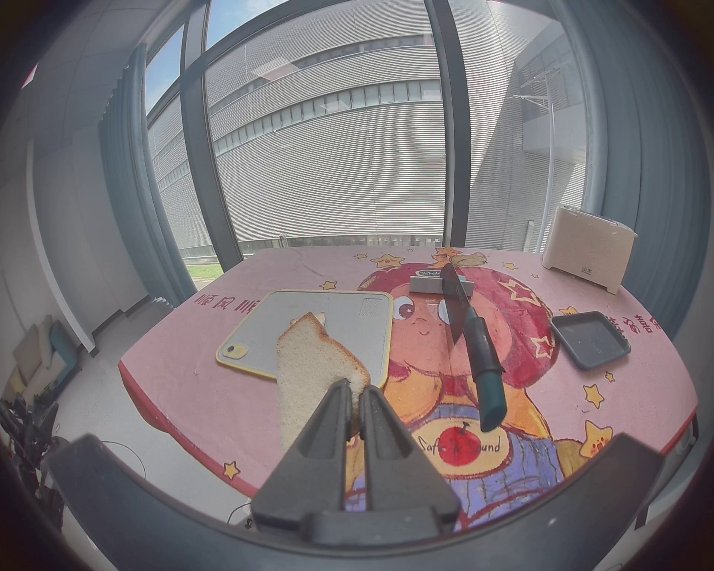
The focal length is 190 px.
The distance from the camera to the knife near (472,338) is 16.8cm.
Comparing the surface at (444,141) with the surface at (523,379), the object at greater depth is the surface at (444,141).
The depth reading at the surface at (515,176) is 63.6cm.
